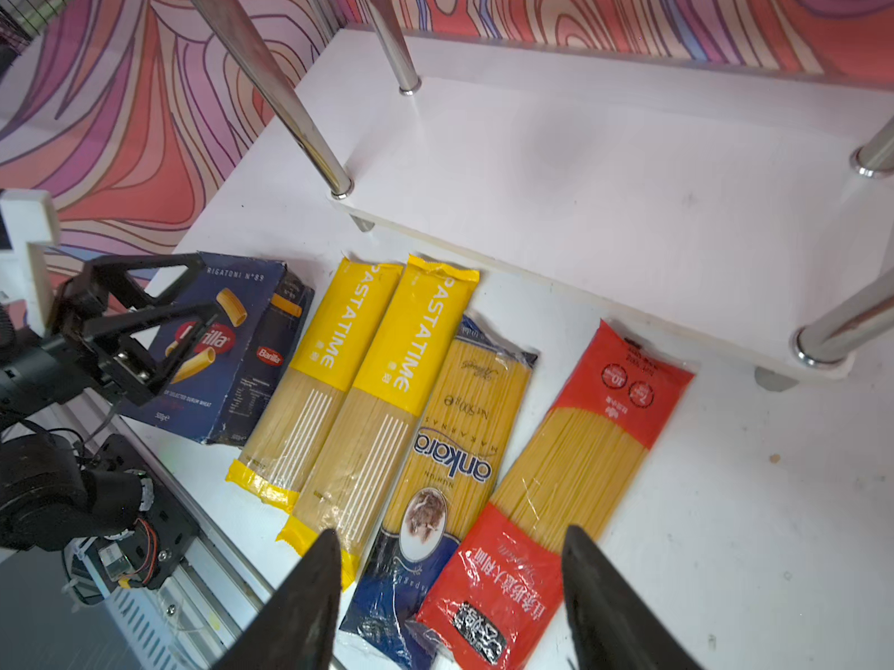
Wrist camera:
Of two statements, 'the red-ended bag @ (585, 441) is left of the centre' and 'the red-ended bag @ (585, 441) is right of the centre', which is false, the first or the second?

the first

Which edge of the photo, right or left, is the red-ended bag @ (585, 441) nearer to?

right

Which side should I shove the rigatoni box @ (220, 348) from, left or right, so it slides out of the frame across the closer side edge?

right

